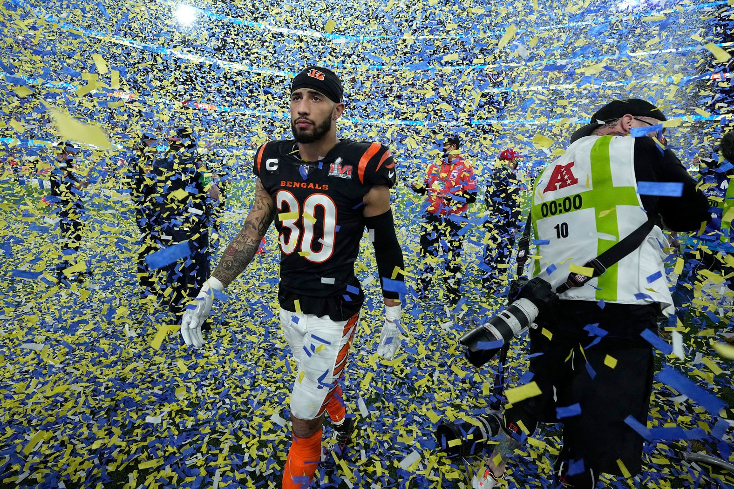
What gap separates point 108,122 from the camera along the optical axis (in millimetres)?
10234

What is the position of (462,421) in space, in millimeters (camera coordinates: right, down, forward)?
(854, 1579, 2793)

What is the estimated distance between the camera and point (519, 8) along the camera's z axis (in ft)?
29.3

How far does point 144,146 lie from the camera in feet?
13.5

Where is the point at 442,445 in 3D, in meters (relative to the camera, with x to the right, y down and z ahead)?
(0.61, 1.64, 2.54)

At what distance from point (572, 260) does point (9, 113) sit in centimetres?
1009

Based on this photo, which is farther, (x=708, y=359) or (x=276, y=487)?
(x=708, y=359)

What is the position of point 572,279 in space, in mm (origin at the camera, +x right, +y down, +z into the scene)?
(1139, 196, 1734)

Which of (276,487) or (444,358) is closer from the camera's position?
(276,487)

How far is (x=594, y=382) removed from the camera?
171 cm

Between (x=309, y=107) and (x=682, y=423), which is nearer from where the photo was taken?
(x=309, y=107)

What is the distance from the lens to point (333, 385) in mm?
2004

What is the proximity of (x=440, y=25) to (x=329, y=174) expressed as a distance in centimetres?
1218

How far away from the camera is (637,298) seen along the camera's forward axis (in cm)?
166

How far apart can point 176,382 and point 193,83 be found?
13.5 m

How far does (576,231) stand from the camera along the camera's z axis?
187 cm

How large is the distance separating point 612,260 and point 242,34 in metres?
16.3

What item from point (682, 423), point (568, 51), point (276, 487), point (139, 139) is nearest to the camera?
point (276, 487)

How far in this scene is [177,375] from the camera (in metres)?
3.46

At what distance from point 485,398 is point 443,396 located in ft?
1.40

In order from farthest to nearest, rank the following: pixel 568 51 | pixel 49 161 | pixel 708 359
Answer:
pixel 568 51 > pixel 49 161 > pixel 708 359

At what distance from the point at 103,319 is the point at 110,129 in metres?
5.70

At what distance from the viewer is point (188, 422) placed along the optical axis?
2855mm
